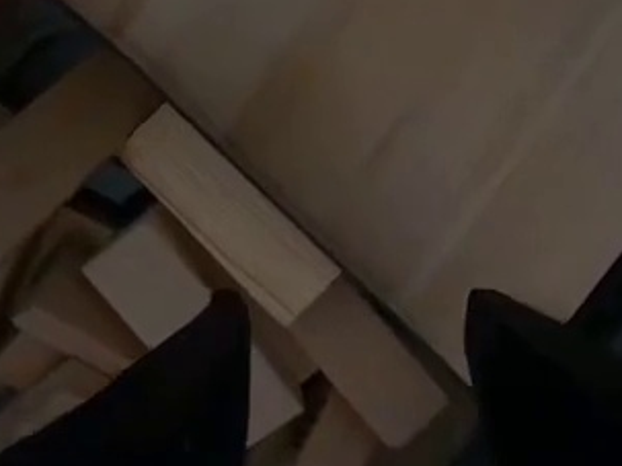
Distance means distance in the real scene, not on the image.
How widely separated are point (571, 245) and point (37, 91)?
19.9 centimetres

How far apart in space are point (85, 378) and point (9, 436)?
39 mm

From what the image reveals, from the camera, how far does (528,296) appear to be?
262 millimetres

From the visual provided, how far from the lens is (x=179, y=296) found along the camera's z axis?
182 millimetres

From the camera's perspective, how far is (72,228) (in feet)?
0.632

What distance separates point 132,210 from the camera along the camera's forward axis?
20.0cm

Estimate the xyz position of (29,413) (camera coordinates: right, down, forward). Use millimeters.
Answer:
(-85, 55, 202)

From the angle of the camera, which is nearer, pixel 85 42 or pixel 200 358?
pixel 200 358

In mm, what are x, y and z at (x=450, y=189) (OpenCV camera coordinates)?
(51, -16, 245)

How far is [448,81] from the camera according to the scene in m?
0.233

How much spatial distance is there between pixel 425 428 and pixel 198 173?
0.110 m

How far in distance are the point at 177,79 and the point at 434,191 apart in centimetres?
10.0

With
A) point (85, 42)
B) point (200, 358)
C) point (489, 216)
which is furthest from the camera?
point (489, 216)

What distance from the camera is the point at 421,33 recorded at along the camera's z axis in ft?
0.744

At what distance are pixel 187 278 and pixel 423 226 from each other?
10.3cm

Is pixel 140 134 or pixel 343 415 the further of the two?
pixel 343 415

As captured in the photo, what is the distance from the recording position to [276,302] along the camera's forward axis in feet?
0.623

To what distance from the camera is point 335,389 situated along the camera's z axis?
209 mm

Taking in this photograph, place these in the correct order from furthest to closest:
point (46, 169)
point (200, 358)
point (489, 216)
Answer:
point (489, 216)
point (46, 169)
point (200, 358)

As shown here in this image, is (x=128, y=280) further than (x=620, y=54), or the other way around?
(x=620, y=54)

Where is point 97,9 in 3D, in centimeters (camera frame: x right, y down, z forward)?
(-7.1, -7.4, 21.5)

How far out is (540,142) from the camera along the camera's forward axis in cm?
24.3

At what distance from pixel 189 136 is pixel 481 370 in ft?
0.374
